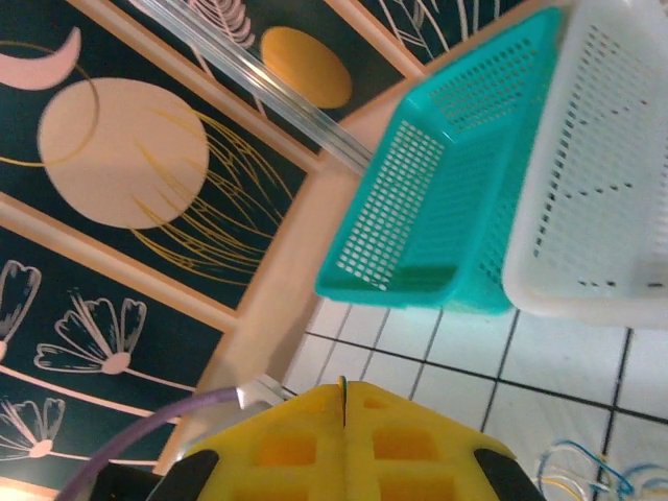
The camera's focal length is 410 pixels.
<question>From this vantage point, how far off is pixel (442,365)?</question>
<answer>Around 441 millimeters.</answer>
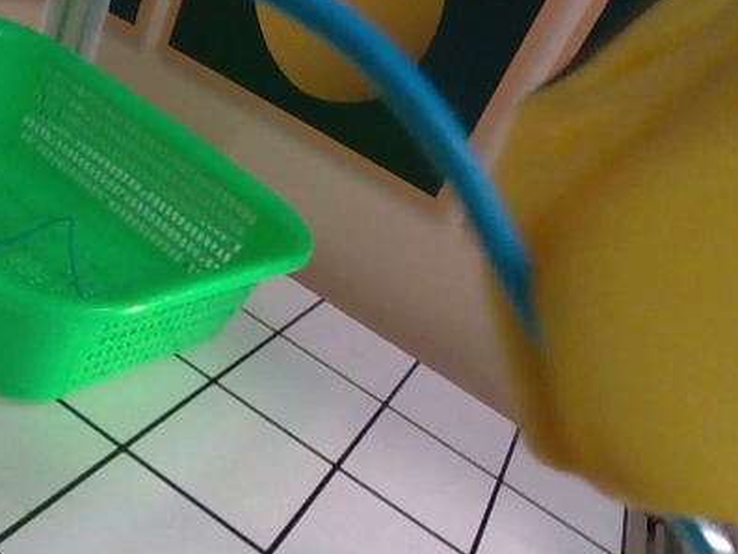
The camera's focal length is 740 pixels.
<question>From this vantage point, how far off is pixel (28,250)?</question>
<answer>Around 505 millimeters.</answer>
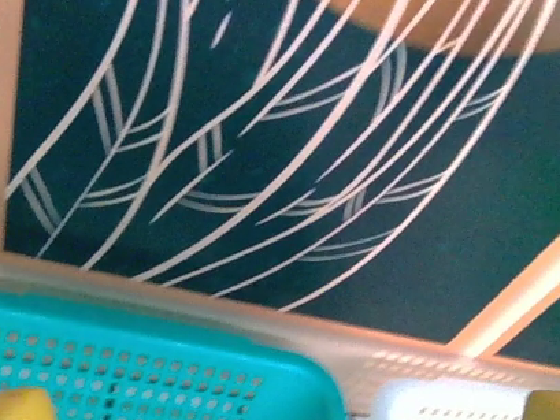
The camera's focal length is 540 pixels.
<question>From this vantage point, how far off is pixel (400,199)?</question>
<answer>Around 300 millimeters.</answer>
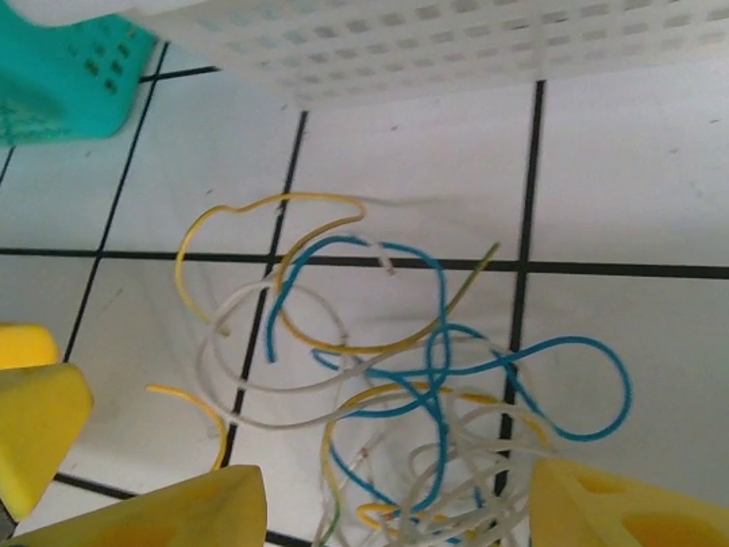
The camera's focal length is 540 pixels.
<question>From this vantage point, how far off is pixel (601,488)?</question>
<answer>Around 76 millimeters.</answer>
